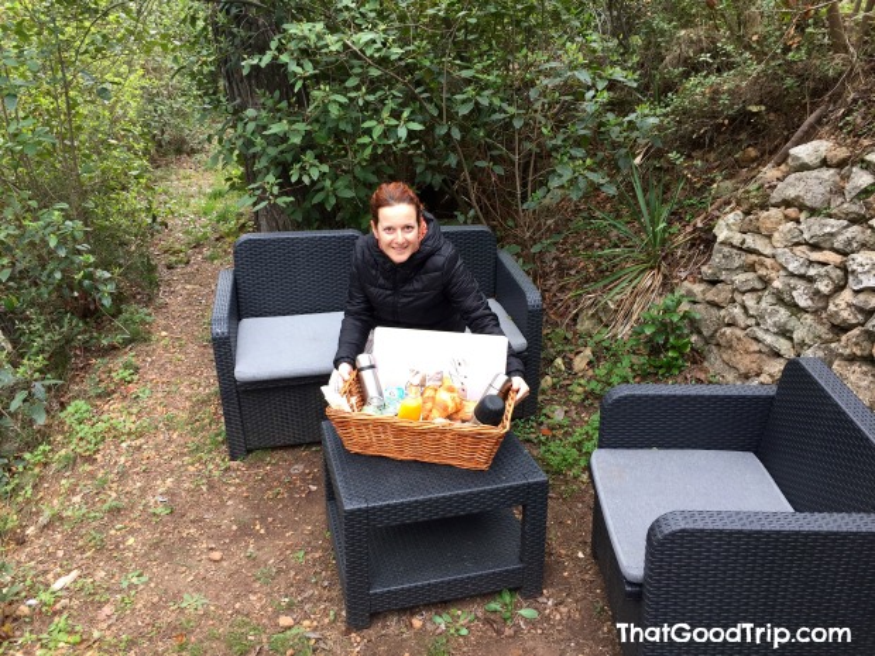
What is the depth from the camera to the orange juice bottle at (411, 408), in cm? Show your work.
Opposite edges: (397, 409), (421, 409)
True size across the line of sight ≈ 8.5 cm
Size in pixels = 421 − 397 = 24 px
Focal length ≈ 710 px
Distance = focal length × true size / size in pixels = 710 × 8.5 / 24 = 251.5 cm
